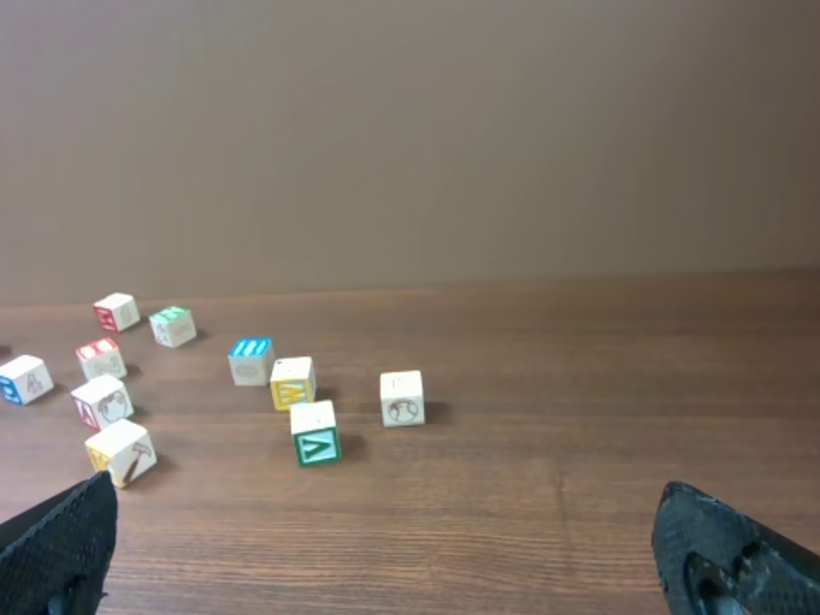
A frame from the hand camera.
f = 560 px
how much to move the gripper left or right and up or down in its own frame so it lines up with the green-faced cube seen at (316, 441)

Left 4.8 cm, down 16.7 cm

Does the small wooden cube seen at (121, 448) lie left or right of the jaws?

Left

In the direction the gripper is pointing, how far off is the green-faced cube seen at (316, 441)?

22.8 cm

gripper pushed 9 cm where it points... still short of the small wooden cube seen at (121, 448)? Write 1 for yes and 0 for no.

1

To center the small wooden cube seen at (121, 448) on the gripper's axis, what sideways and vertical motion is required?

Left 17.6 cm, down 16.9 cm

